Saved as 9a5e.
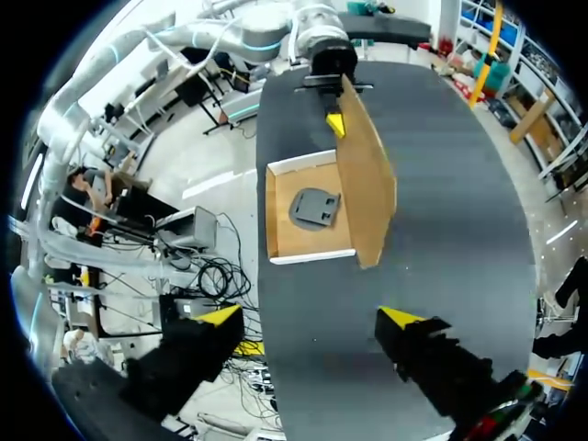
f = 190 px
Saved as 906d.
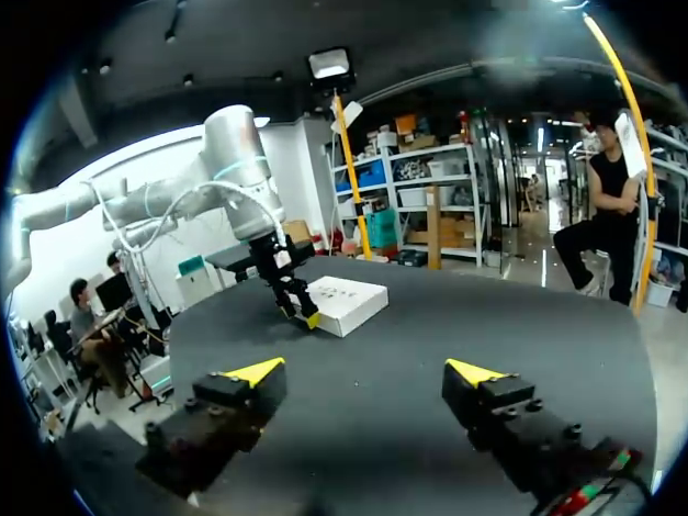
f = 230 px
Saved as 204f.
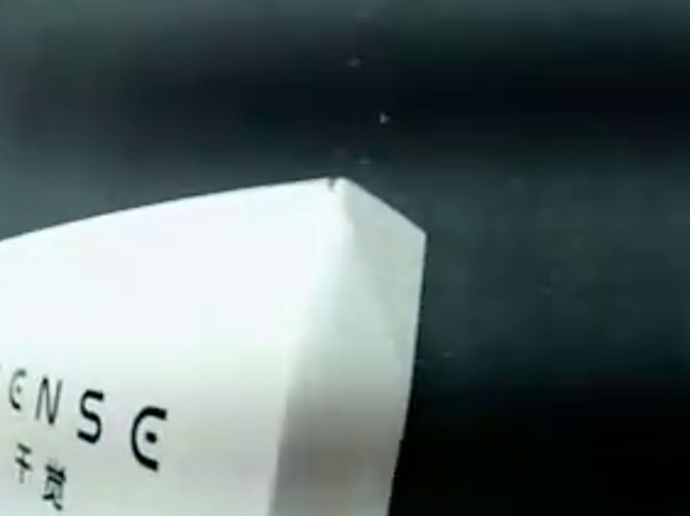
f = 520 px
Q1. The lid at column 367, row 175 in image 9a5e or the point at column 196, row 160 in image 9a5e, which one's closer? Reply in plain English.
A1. the lid at column 367, row 175 in image 9a5e

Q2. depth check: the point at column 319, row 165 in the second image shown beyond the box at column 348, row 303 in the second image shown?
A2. yep

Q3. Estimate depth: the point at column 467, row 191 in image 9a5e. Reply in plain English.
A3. Close to 12.4 inches.

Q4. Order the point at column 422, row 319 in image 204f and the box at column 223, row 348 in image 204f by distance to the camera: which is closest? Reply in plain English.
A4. The box at column 223, row 348 in image 204f is nearer the lens.

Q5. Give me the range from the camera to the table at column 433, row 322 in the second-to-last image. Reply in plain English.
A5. 15.5 inches.

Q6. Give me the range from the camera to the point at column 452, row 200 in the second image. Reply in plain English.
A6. Approximately 96.8 inches.

